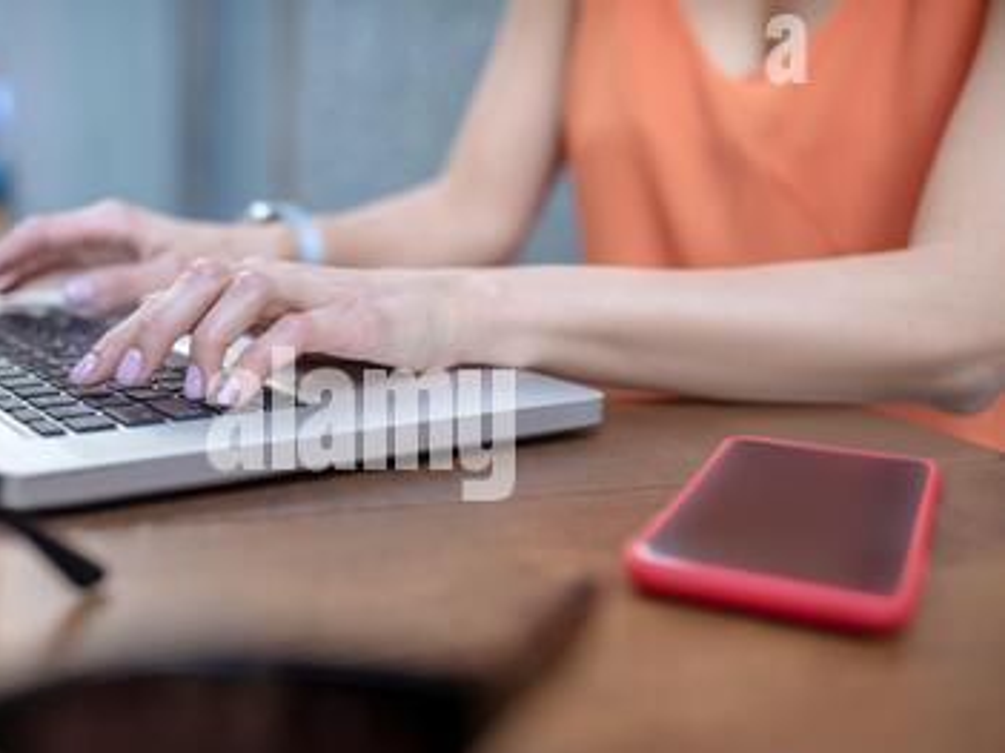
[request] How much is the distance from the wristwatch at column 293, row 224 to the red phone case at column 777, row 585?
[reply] 19.1 inches
